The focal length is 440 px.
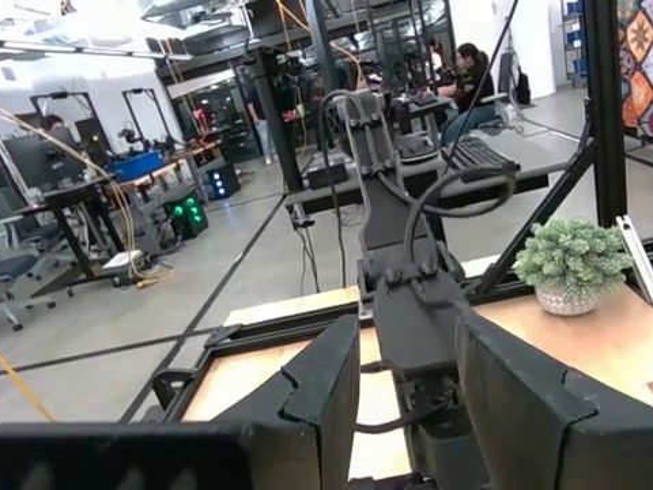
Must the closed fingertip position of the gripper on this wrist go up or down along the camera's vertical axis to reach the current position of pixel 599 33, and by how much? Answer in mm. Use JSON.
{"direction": "up", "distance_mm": 313}

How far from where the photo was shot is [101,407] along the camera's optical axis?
7.895 feet

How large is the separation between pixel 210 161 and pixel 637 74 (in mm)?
4750

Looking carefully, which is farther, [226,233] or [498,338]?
[226,233]

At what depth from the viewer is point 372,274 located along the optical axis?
0.358m

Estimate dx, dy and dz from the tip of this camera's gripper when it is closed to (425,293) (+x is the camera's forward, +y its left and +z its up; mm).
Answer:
(162, -42, -10)

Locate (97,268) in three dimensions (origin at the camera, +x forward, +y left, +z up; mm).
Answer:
(4445, 2206, -233)

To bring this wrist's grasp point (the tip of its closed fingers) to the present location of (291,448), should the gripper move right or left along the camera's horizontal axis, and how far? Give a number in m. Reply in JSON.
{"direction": "left", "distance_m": 0.023}

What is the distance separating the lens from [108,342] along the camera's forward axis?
3.131m

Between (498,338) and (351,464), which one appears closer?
(498,338)

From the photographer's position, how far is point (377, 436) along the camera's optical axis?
536 mm

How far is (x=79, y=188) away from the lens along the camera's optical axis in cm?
404.0

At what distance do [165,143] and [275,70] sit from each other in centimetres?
449.3

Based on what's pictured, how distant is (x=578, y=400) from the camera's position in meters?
0.060

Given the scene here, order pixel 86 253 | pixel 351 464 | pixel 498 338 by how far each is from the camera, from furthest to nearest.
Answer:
1. pixel 86 253
2. pixel 351 464
3. pixel 498 338

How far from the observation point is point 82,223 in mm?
4464

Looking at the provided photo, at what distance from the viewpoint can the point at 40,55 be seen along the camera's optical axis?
485.5cm

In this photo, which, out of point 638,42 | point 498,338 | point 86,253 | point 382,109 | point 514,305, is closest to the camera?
point 498,338

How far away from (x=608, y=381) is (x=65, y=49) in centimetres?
588.0

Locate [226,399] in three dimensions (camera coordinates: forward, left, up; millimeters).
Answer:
(697, 154, -241)

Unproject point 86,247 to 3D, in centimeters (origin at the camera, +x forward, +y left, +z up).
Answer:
(453.6, 235.3, -2.2)

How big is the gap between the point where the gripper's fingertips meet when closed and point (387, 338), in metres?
0.158

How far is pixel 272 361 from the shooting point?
2.505ft

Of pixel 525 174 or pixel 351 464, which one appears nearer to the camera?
pixel 351 464

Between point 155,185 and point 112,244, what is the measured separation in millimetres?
936

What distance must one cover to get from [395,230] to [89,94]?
5.556 metres

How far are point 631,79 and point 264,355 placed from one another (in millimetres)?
4164
